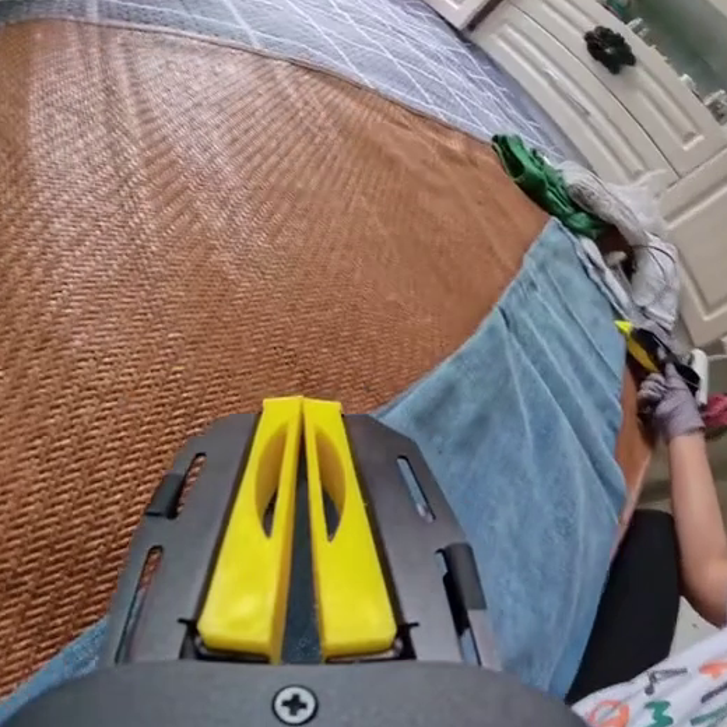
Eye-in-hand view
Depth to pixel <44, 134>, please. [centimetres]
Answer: About 23.8 cm
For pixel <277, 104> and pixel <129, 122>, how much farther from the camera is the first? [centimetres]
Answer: About 17.2 cm
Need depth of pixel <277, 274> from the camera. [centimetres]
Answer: About 33.2 cm
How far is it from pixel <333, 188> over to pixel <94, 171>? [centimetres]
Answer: About 26.9 cm
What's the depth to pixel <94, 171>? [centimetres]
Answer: About 25.9 cm
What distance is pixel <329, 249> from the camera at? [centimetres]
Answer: About 39.0 cm
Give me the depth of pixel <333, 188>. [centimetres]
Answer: About 45.0 cm
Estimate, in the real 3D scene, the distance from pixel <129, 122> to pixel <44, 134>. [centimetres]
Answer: About 8.8 cm
